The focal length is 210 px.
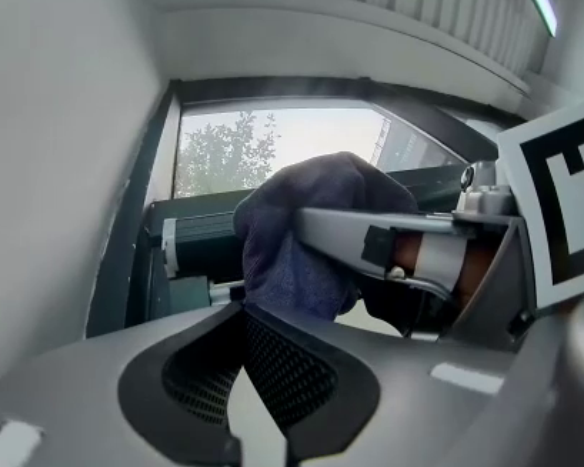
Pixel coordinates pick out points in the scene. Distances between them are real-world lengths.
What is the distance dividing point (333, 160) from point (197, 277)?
143mm

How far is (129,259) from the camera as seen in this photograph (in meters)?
0.15

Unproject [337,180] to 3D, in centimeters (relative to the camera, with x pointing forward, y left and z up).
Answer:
(15.5, -3.4, 3.7)

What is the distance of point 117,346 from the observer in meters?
0.06

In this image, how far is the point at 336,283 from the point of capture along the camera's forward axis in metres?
0.14

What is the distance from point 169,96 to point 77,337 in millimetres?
656

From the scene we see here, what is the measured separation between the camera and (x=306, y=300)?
0.14 m

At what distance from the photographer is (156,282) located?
0.17 meters

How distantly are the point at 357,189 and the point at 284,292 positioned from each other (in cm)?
9.2

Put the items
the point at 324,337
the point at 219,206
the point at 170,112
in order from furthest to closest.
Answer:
the point at 170,112, the point at 219,206, the point at 324,337

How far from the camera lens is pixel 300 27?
2.242 feet

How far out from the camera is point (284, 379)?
0.08 metres

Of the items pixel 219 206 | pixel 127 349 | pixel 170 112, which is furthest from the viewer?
pixel 170 112

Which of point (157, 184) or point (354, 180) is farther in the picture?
point (157, 184)

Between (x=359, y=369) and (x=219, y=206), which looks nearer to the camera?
(x=359, y=369)

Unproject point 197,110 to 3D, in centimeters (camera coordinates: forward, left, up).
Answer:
(72.7, 36.5, 50.0)

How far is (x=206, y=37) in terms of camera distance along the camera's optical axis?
579 millimetres

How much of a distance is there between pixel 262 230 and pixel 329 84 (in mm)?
1058

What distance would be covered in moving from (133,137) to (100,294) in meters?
0.26

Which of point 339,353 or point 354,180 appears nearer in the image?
point 339,353

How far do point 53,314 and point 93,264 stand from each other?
0.07m

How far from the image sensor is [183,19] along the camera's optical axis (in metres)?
0.49

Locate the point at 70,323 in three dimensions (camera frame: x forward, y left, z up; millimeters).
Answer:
(95, 143, -69)
